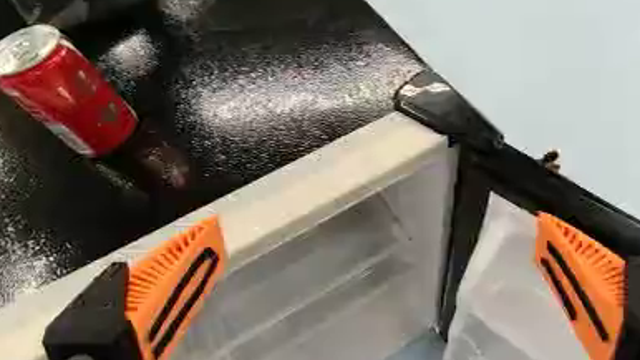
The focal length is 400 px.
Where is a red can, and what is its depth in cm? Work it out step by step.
Position in the image: (37, 67)
Endpoints: (35, 116), (90, 61)
Span in the image = √((90 − 35)² + (116 − 61)²) = 78 px
Physical span ≈ 5.7 cm
Depth = focal length × physical span / span in the image = 400 × 5.7 / 78 = 29.2 cm
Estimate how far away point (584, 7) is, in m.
1.641
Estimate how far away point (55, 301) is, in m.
0.278
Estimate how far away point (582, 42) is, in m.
1.521
